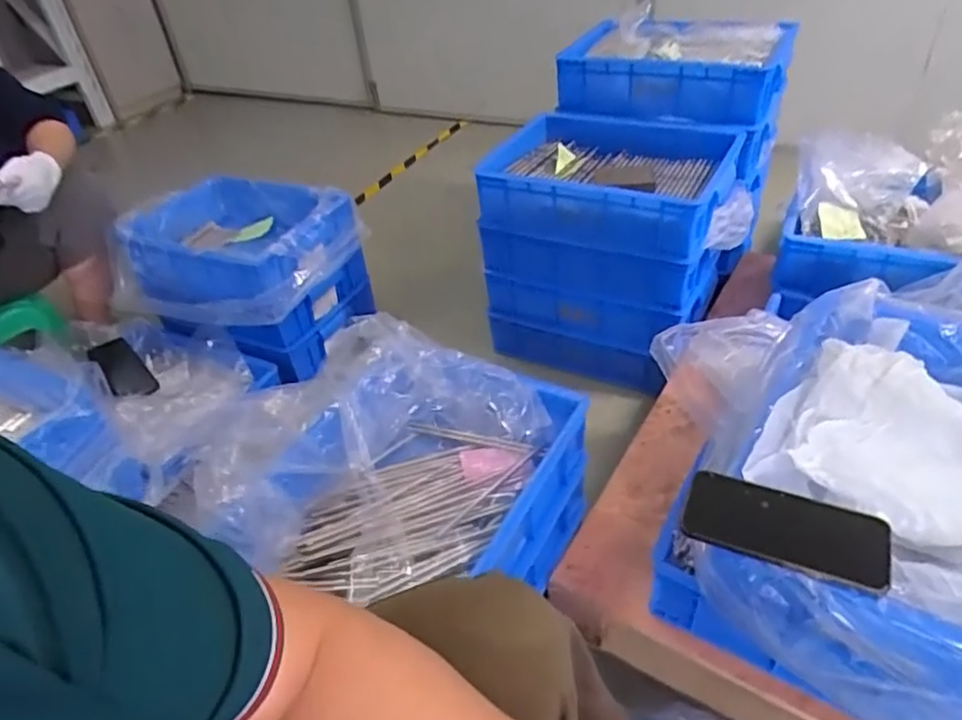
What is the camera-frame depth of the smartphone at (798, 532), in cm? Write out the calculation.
Opposite edges: (687, 501), (891, 560)
Physical size across the line of sight ~ 18.4 cm
Apparent size = sqrt((891 - 687)**2 + (560 - 501)**2) = 212 px
Focal length ~ 630 px
Distance from the camera = focal length * physical size / apparent size = 630 * 18.4 / 212 = 54.7 cm
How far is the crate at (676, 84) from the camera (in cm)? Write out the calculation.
Opposite edges: (555, 66), (787, 73)
Physical size across the line of sight ~ 43.6 cm
Apparent size = sqrt((787 - 555)**2 + (73 - 66)**2) = 232 px
Distance from the camera = focal length * physical size / apparent size = 630 * 43.6 / 232 = 118.4 cm
